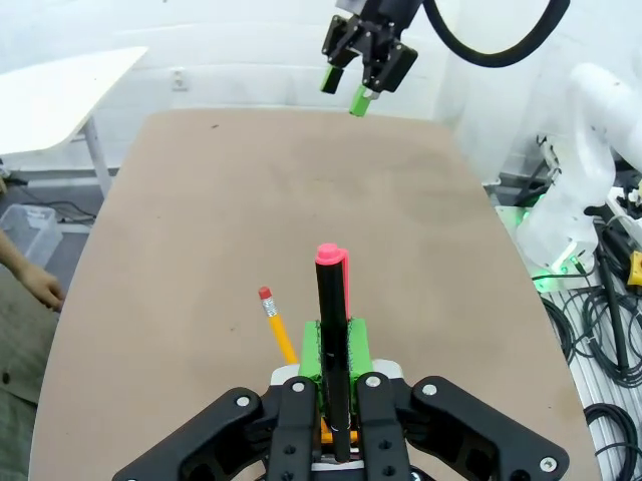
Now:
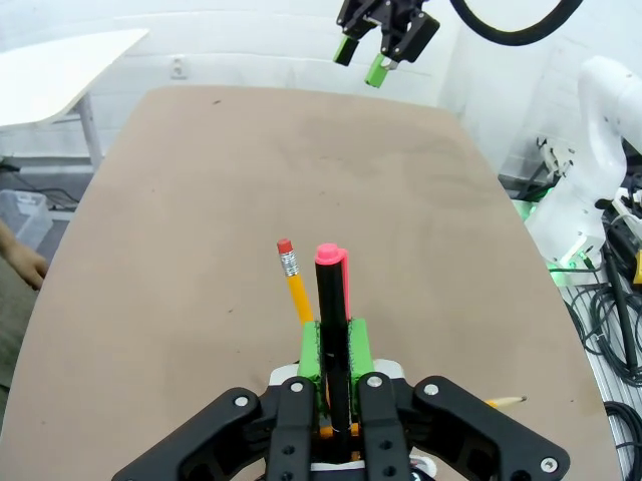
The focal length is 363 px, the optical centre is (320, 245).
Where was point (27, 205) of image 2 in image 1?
[37, 219]
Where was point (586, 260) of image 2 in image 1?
[577, 264]
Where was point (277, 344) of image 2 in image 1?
[272, 360]
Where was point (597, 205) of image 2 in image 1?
[586, 212]
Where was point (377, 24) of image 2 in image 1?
[359, 54]
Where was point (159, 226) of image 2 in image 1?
[165, 254]
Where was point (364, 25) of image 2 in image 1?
[348, 54]
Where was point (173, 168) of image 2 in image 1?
[175, 197]
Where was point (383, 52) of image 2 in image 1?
[365, 84]
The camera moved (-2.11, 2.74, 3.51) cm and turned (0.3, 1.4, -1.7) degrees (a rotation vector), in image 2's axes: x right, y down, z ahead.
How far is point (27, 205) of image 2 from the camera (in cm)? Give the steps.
Match in image 1: (37, 219)
Lens distortion: too large to triangulate
Estimated depth ≈ 129.3 cm
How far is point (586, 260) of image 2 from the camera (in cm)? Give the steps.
Match in image 1: (577, 264)
Lens distortion: too large to triangulate
Estimated depth ≈ 56.5 cm
